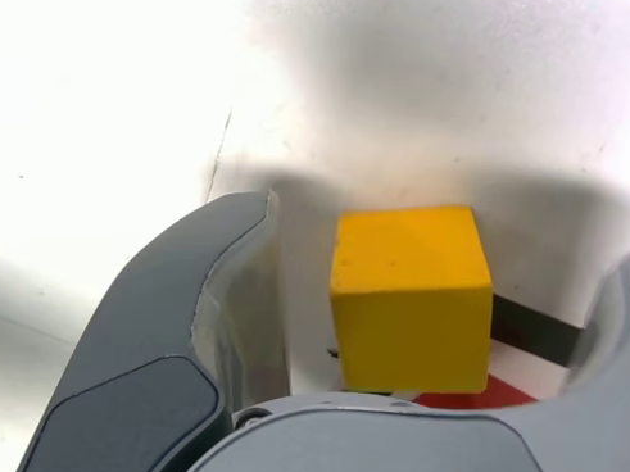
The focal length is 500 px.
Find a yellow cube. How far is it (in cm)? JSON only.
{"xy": [411, 286], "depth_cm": 12.6}
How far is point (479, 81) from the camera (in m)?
0.133
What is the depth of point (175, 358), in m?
0.075
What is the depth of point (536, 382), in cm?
19.0
